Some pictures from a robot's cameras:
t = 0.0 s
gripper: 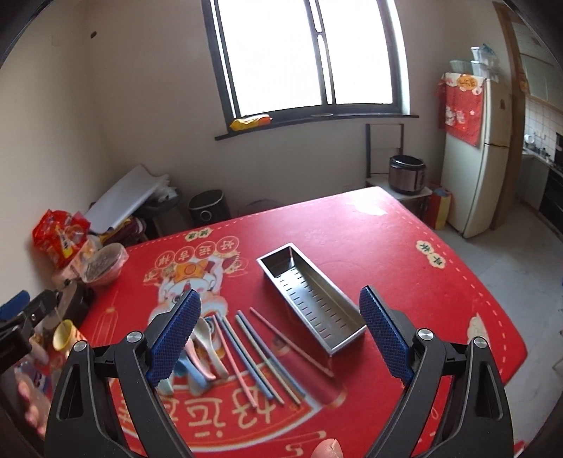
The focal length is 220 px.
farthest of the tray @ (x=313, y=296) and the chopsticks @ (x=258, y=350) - The tray.
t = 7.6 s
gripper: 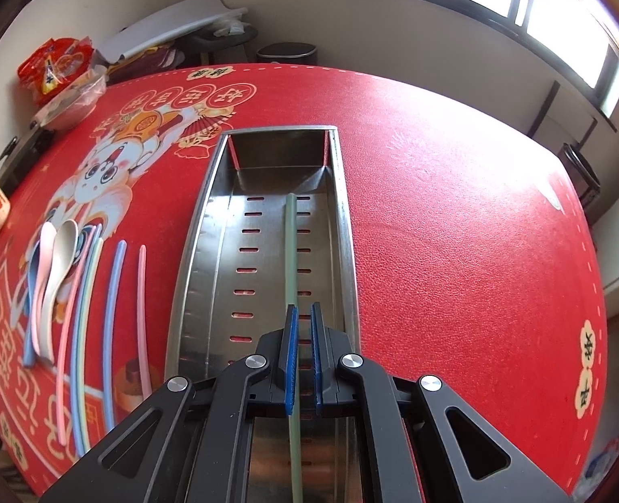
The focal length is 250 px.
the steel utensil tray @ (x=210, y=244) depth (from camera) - 15.5 cm.
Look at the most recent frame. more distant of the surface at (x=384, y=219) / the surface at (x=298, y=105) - The surface at (x=298, y=105).
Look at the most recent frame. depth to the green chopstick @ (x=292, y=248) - 17.5 cm.
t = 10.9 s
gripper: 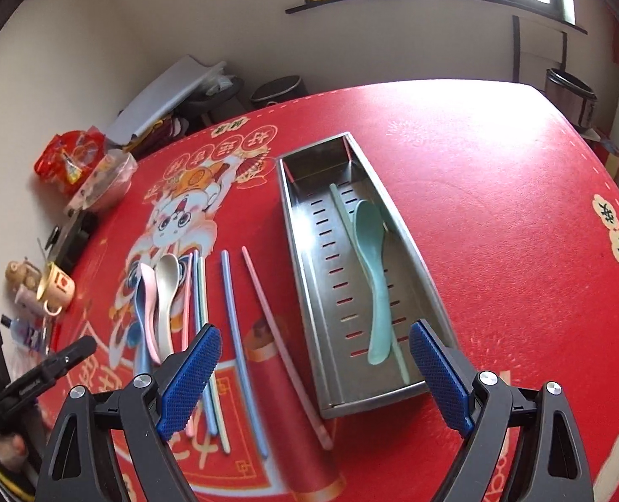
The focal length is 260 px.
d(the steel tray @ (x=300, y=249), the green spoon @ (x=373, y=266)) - 6.5 cm.
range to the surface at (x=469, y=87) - 35.5 cm.
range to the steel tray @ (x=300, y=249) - 22.7 cm.
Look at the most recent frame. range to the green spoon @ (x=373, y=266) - 21.1 cm.
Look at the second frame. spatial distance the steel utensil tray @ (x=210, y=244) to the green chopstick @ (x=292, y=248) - 5.7 cm.
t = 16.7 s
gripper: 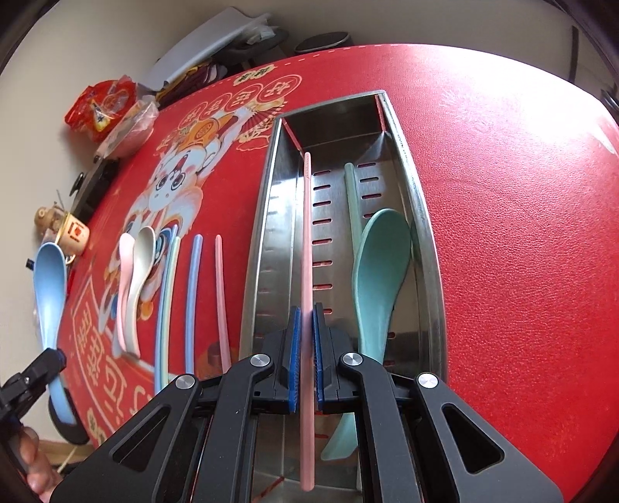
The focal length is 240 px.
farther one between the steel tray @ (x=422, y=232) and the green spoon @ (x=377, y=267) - The green spoon.
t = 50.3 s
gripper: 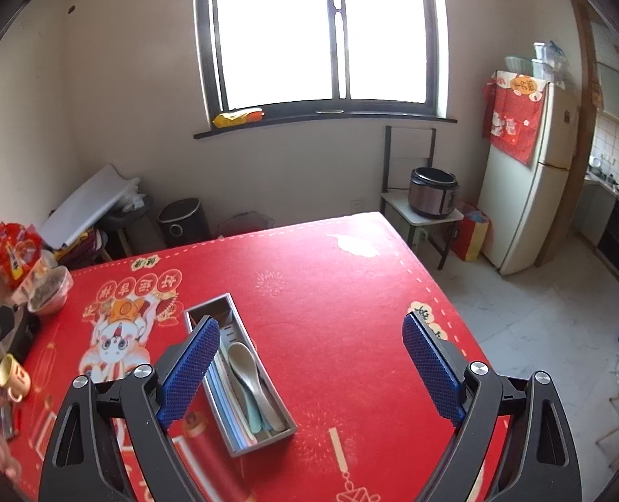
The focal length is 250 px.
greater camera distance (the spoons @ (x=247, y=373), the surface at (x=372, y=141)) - The surface at (x=372, y=141).
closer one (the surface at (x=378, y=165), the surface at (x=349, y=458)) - The surface at (x=349, y=458).
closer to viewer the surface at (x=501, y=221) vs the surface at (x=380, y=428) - The surface at (x=380, y=428).
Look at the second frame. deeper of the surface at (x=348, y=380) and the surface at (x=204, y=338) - The surface at (x=204, y=338).
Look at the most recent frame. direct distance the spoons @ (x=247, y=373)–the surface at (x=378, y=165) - 136.8 cm.
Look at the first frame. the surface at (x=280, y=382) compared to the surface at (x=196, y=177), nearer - The surface at (x=280, y=382).
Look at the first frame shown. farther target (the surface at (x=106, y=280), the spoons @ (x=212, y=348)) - The surface at (x=106, y=280).
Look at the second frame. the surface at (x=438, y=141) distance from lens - 24.7 cm.
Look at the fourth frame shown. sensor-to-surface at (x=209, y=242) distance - 20.9 cm.
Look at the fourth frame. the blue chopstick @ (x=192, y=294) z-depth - 18.6 cm.
